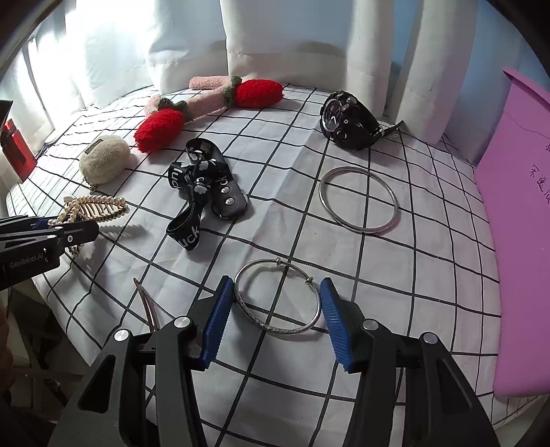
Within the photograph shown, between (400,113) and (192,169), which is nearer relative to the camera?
(192,169)

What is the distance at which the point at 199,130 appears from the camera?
22.0 cm

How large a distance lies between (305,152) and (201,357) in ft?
0.617

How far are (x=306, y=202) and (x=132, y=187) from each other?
0.554 ft

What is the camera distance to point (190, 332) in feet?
0.233

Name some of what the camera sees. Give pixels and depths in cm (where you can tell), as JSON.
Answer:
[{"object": "purple folder", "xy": [516, 206]}, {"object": "thin silver bangle", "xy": [277, 297]}, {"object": "larger silver ring", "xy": [359, 199]}, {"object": "black watch", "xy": [347, 120], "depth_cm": 17.2}, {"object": "black ribbon bow", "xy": [203, 189], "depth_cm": 14.0}]

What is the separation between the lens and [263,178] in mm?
173

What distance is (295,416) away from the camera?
86 millimetres

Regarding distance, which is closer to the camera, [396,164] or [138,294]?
[138,294]

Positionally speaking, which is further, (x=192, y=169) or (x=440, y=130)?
(x=440, y=130)

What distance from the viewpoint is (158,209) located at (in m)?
0.159

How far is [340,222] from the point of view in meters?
0.154

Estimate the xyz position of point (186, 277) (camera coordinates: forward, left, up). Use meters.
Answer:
(0.130, 0.060, -0.028)

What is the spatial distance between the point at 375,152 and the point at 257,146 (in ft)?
0.426

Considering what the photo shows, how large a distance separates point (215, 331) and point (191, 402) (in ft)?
0.120

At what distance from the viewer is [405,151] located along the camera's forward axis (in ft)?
0.691

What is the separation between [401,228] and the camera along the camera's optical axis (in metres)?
0.154

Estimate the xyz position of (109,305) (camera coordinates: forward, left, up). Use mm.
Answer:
(114, 123, -52)
